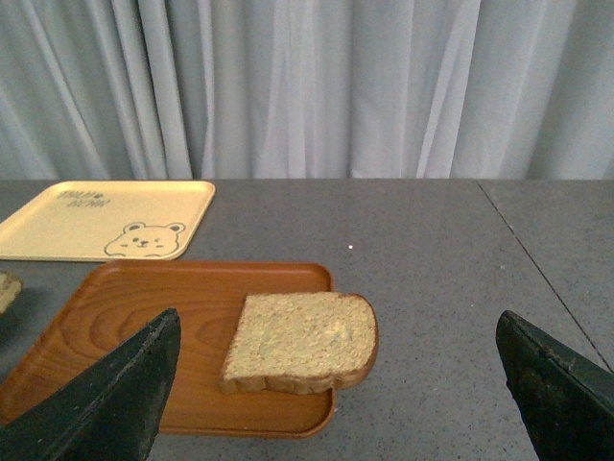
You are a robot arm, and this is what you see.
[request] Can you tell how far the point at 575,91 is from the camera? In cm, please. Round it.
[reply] 62 centimeters.
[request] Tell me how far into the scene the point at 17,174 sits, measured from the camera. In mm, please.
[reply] 735 millimeters.
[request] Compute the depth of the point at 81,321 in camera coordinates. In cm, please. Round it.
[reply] 42 centimeters.
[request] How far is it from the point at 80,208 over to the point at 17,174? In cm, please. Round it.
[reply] 22 centimeters.
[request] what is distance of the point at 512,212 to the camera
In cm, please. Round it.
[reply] 61 centimeters.
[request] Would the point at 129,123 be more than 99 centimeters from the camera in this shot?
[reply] No.
